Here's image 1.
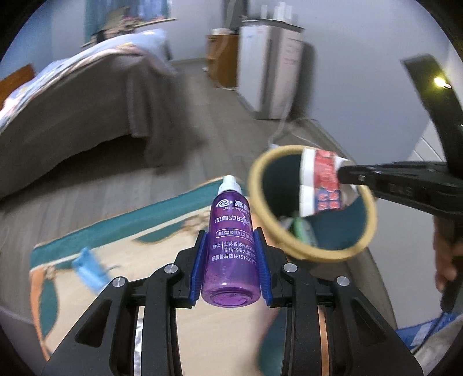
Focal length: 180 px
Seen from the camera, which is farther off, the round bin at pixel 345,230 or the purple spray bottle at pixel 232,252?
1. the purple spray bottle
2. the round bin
2
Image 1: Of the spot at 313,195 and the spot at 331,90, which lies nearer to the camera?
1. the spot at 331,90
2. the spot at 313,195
2
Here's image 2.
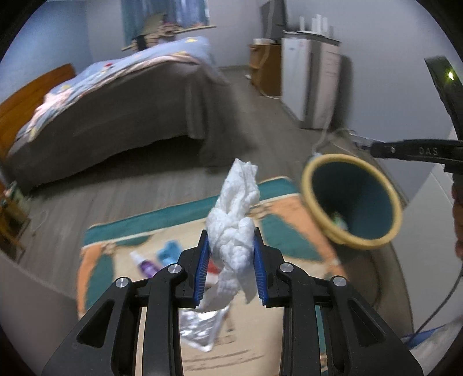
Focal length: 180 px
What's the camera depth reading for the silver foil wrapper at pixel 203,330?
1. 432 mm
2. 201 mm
2
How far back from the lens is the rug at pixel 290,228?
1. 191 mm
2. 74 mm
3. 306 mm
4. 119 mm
3
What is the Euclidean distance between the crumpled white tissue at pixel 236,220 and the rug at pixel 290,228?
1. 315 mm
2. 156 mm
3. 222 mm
3
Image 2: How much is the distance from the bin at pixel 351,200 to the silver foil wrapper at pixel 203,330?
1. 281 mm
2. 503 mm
2
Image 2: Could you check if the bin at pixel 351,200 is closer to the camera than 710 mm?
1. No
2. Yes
2
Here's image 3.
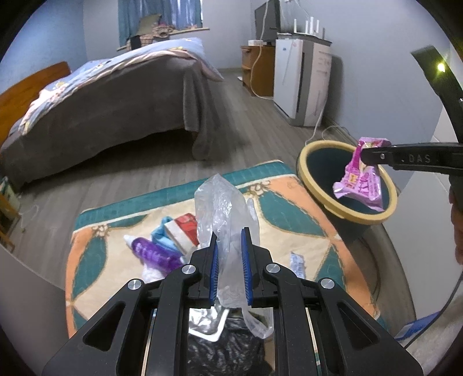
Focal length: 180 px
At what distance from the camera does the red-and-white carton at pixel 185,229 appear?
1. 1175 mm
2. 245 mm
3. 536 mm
2
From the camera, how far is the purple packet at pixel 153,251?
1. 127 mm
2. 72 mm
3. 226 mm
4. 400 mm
3
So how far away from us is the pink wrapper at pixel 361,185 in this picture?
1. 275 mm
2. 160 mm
2
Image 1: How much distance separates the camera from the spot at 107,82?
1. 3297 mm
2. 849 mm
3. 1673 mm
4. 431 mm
4
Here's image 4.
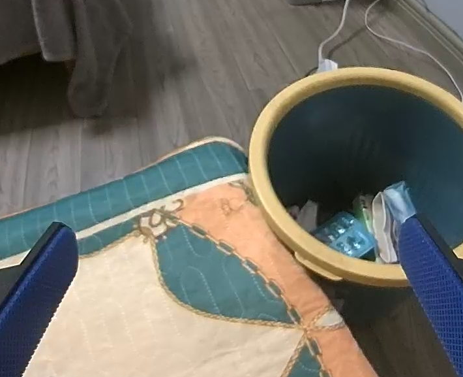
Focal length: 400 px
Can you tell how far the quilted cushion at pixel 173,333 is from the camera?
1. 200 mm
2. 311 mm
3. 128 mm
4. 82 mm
2
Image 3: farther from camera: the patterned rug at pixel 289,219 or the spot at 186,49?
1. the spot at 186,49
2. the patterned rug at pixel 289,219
1
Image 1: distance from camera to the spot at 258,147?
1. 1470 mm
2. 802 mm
2
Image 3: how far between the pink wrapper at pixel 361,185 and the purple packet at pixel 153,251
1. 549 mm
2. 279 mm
2
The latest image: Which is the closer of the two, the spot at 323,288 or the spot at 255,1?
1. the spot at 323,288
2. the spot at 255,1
1
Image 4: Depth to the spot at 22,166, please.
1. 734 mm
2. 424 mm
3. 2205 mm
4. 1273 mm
1
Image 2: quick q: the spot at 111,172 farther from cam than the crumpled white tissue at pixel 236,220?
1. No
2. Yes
2
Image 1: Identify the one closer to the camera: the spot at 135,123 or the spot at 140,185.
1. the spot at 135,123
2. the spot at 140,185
1
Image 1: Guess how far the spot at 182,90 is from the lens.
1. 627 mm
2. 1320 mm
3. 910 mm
2
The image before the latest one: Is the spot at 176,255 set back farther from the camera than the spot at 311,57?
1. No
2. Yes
1
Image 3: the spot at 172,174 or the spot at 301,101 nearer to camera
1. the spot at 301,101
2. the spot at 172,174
2
